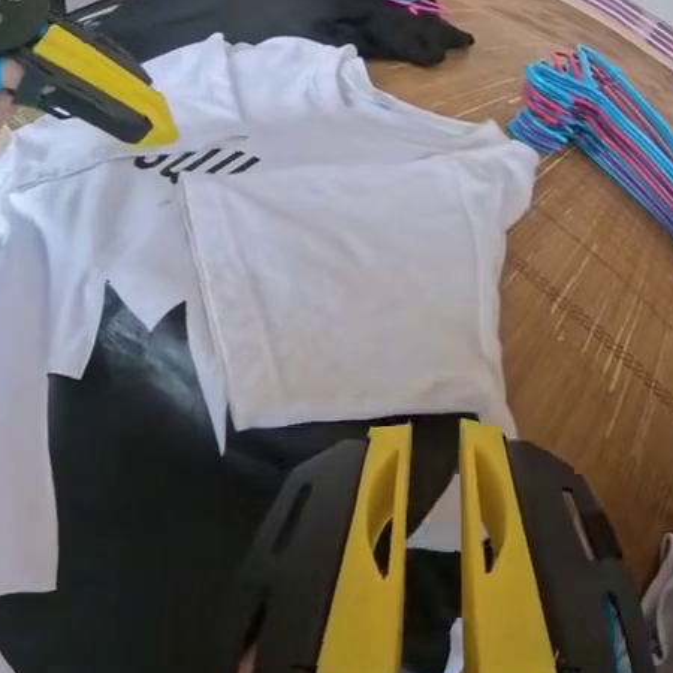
Query: What's the straight distance from the surface at (199, 165) over to the surface at (392, 395)?
1: 512 mm 2: 2360 mm 3: 1099 mm 4: 239 mm
Result: 4
Query: What's the straight distance from the surface at (298, 214) over to the surface at (519, 612)?
1: 280 mm 2: 139 mm 3: 565 mm
Result: 1
Query: What's the straight distance from the surface at (249, 533) over to the surface at (145, 546)?
1: 24 mm 2: 50 mm 3: 101 mm 4: 205 mm
Result: 2
